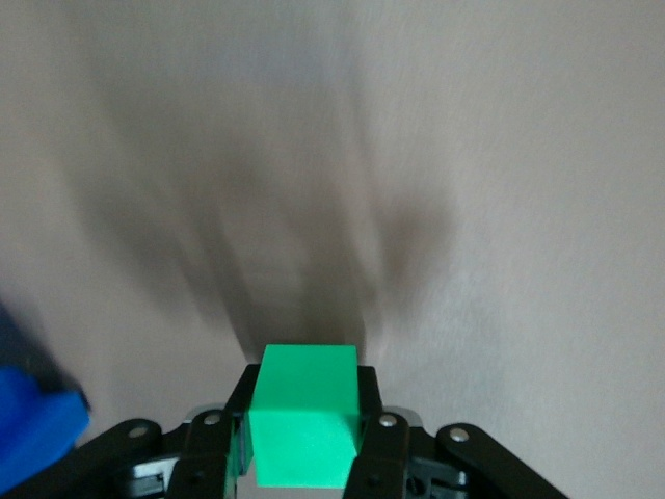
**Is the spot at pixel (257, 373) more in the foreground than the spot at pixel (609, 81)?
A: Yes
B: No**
B: No

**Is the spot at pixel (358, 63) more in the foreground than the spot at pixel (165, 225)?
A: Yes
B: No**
A: Yes

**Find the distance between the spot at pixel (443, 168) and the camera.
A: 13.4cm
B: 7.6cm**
A: 13.4cm

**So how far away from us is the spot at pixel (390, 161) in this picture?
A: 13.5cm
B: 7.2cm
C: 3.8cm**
A: 13.5cm

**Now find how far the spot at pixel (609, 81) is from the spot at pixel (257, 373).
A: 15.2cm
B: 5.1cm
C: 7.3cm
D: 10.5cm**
A: 15.2cm

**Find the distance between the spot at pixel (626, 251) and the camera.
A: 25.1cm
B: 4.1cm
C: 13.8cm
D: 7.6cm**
C: 13.8cm

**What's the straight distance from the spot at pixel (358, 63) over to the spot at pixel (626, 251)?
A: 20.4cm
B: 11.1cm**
B: 11.1cm

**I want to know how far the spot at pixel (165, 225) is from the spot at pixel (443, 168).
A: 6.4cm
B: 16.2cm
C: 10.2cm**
C: 10.2cm

